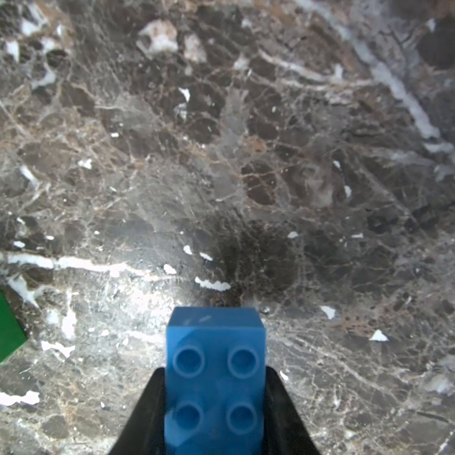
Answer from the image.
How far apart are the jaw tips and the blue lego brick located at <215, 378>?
Around 1.6 centimeters to the blue lego brick located at <215, 378>.

